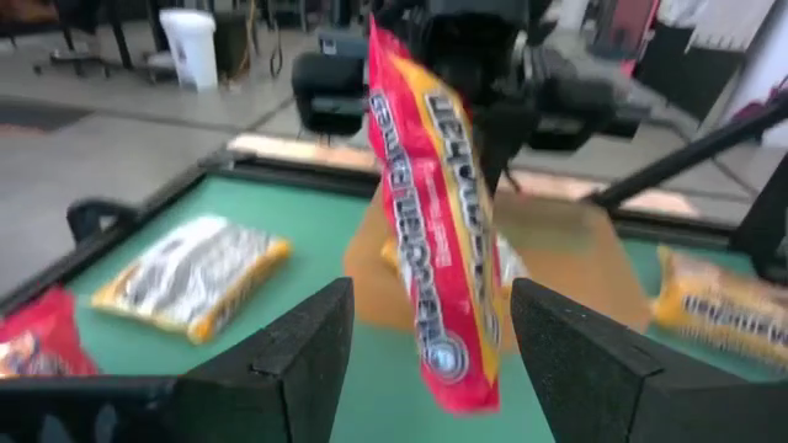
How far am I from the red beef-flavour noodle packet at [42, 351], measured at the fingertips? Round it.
0.20 m
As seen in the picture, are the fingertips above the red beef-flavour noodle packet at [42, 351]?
yes
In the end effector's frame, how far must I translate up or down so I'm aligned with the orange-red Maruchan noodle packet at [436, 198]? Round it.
0.02 m up
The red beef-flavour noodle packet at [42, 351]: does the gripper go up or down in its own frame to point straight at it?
down
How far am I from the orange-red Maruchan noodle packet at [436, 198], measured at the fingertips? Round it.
0.03 m
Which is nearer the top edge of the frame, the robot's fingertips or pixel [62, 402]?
the robot's fingertips
